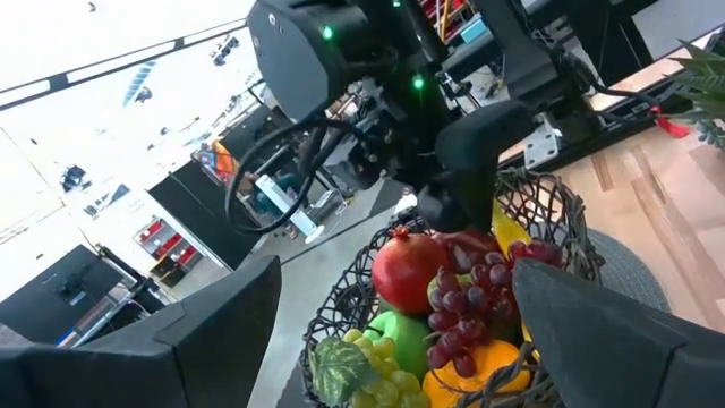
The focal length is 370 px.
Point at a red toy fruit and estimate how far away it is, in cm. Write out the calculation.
Position in the image: (404, 270)
Edge pixels: (393, 305), (423, 235)
Size in the image = √((423 − 393)² + (305 − 235)²) = 76 px
True size ≈ 7.5 cm
Depth = focal length × true size / size in the image = 370 × 7.5 / 76 = 36.5 cm
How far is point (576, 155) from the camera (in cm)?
50.3
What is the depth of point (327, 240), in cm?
359.1
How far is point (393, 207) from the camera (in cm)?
308.8
